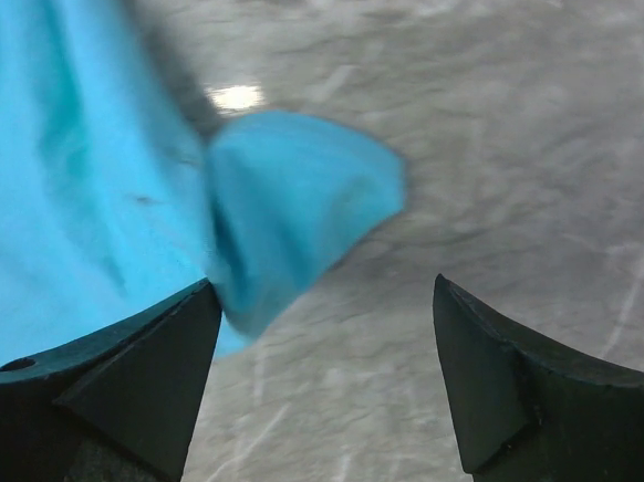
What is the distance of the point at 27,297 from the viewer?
202mm

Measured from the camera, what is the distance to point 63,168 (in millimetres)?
183

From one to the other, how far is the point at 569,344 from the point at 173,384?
0.169m

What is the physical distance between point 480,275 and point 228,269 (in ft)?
0.352

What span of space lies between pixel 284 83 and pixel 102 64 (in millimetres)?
65

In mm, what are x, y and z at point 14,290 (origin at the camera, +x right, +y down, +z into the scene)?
(-139, 22, 202)

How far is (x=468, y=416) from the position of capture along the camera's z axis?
0.106m

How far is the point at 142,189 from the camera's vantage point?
0.494 ft

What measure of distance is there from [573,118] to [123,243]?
7.45 inches

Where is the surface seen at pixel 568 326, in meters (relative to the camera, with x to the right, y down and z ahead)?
(0.110, 0.038, 0.189)

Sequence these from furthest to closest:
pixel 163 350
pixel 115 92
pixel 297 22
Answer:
1. pixel 297 22
2. pixel 115 92
3. pixel 163 350

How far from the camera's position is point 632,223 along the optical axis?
17.6 cm

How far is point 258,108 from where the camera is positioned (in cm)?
17.8

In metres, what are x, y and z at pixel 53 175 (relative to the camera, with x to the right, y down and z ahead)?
(-0.111, -0.027, 0.183)

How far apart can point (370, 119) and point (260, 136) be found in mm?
45

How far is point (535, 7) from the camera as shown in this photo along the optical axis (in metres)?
0.160

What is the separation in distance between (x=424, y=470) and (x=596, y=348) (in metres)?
0.101

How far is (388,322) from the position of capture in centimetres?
19.6

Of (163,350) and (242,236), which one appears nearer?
(163,350)

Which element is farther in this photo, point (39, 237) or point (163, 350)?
point (39, 237)

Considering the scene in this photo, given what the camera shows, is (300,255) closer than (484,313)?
No

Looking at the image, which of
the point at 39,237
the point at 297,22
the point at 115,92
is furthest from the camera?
the point at 39,237

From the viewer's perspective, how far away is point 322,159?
0.565 feet
